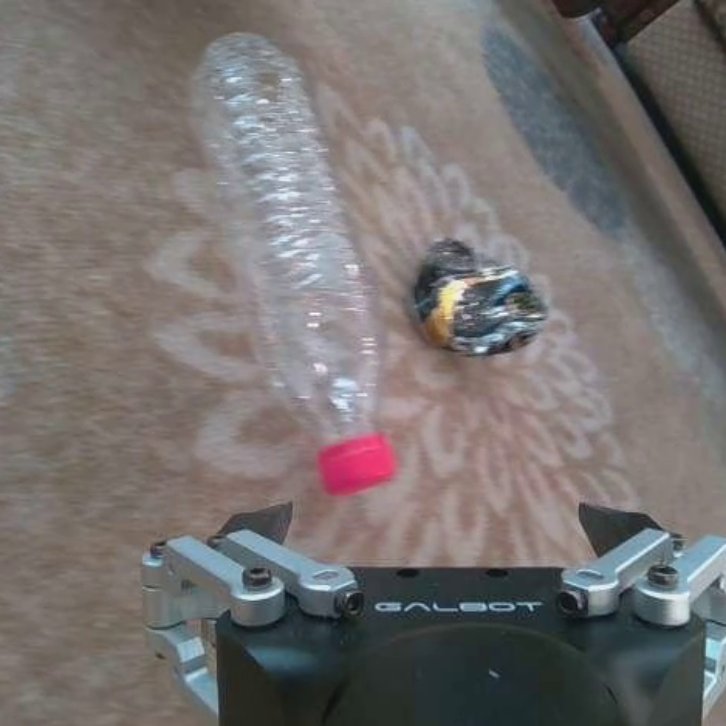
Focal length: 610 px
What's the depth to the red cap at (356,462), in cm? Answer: around 24.4 cm
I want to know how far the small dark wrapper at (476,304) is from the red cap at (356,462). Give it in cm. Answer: around 18.7 cm
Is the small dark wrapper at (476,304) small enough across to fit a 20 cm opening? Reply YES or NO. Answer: YES
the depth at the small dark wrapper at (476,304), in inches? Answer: around 15.7 in
